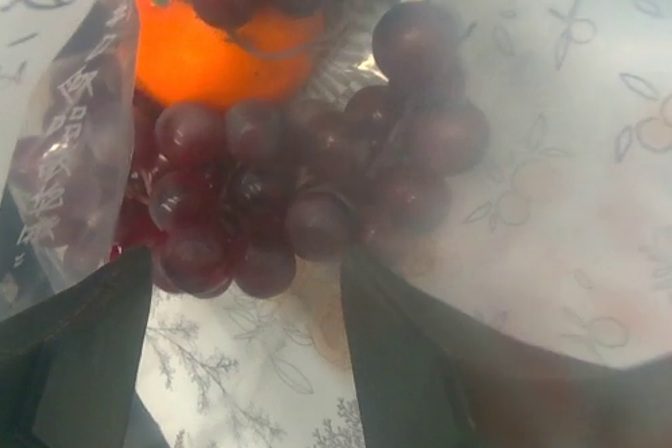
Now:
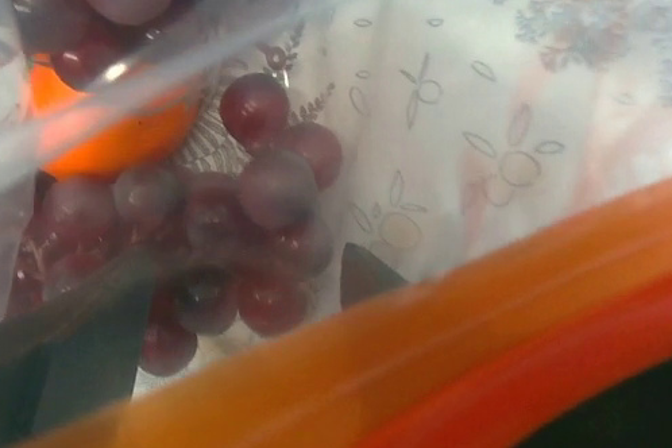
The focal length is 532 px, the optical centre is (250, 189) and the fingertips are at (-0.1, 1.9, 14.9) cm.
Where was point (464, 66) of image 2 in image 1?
[625, 3]
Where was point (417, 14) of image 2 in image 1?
out of view
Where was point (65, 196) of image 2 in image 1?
[177, 119]
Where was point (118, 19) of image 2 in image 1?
out of view
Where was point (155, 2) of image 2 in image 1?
out of view
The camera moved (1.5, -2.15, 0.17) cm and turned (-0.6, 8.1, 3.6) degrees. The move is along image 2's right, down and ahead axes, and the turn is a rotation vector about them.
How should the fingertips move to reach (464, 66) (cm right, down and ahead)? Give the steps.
Same point in image 1: (625, 3)
Lens distortion: small
Corrected for the turn = (625, 3) rotated by (0.6, -8.1, -3.6) degrees = (512, -7)
Parallax in y = -7 − 66 = -73 px
Pixels from centre = -7 − 189 = -196 px
Depth = (focal length × move down − pixels from centre × move ahead) ÷ parallax = (532 × (-2.15) − (-196) × 0.17) ÷ (-73) = (-1143.8 − (-33.32)) ÷ (-73) = -1110.48 ÷ (-73) = 15.2 cm
Right of the camera = (x − centre x) × depth ÷ focal length = (464 − 250) × 15.2 ÷ 532 = 6.1 cm
Down from the camera = (y − centre y) × depth ÷ focal length = (66 − 189) × 15.2 ÷ 532 = -3.5 cm
From the fingertips = (right, down, depth) − fingertips = (6.1, -3.5, 15.2) − (-0.1, 1.9, 14.9) = (6.2, -5.4, 0.3) cm
Between the fingers? no
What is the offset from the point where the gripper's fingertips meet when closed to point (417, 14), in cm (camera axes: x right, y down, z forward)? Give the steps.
Same point in image 1: out of view, so can't triangulate
Depth by eye ≈ 15.1 cm
Right of the camera = (x − centre x) × depth ÷ focal length = (417 − 250) × 15.1 ÷ 532 = 4.7 cm
Down from the camera = (y − centre y) × depth ÷ focal length = (14 − 189) × 15.1 ÷ 532 = -5.0 cm
From the fingertips = (right, down, depth) − fingertips = (4.7, -5.0, 15.1) − (-0.1, 1.9, 14.9) = (4.8, -6.9, 0.2) cm
Between the fingers? no
